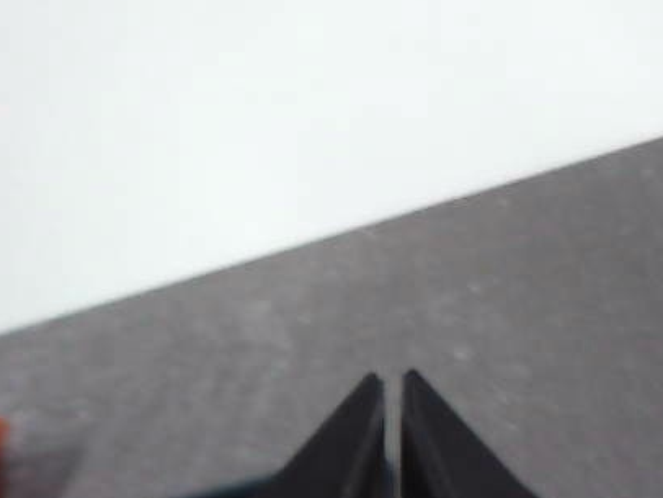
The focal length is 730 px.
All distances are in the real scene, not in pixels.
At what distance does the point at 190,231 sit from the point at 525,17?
1.346 ft

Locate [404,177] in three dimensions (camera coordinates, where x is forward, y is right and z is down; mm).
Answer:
(755, 75, -74)

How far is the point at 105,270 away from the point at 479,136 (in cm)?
43.6

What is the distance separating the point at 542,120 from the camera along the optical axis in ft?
2.333

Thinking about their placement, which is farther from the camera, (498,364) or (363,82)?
(363,82)

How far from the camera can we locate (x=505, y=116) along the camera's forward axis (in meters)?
0.714

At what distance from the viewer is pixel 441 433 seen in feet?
0.322

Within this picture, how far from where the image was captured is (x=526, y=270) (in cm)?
58.5

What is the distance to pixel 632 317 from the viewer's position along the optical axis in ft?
1.582

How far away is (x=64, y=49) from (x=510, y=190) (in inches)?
18.05

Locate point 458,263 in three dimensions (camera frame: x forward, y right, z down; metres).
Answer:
(0.636, 0.110, 0.013)

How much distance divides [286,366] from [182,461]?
105mm

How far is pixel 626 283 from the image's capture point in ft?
1.703

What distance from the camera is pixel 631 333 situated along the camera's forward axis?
0.469 metres

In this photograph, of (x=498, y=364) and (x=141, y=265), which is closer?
(x=498, y=364)

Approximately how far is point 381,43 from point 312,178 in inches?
6.21

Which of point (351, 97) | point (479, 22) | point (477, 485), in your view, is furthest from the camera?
point (351, 97)

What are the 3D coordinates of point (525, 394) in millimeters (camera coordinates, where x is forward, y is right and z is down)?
(457, 121, 91)

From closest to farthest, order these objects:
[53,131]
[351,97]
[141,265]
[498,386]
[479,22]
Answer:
1. [498,386]
2. [479,22]
3. [351,97]
4. [53,131]
5. [141,265]

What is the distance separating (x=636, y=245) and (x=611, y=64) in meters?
0.214

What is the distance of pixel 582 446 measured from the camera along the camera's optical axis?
40.2 cm

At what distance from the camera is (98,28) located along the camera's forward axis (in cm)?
71.8
